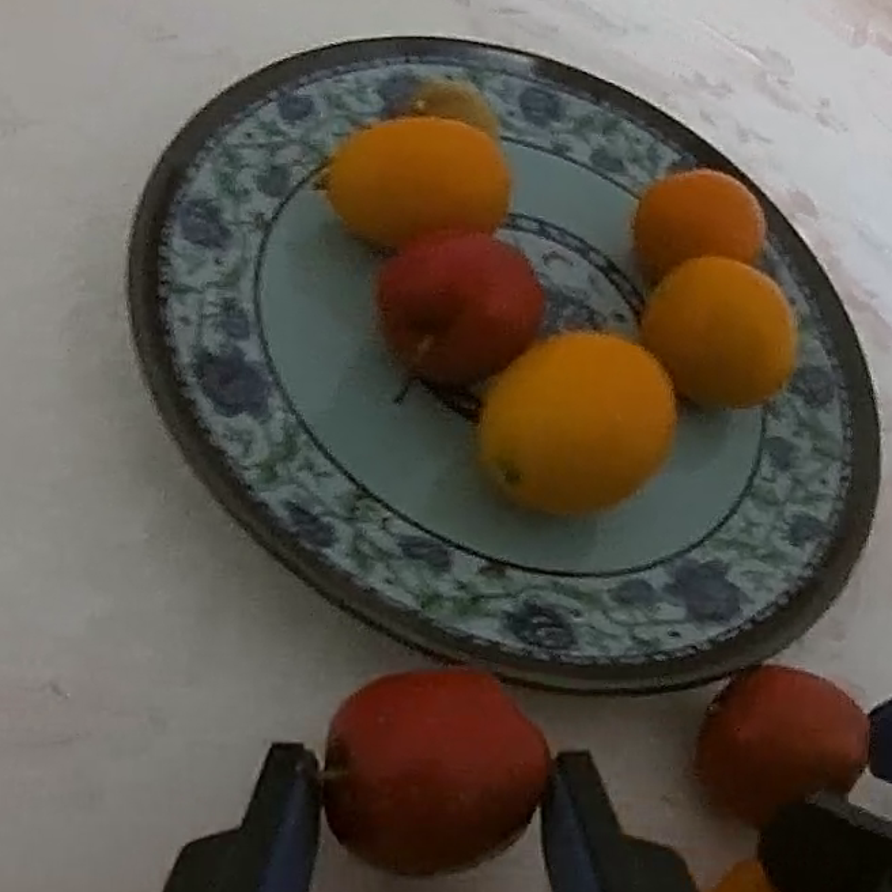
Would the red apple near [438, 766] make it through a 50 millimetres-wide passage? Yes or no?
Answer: Yes
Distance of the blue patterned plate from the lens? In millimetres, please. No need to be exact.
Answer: 159 millimetres
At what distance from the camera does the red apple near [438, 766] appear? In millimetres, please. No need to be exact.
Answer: 106 millimetres
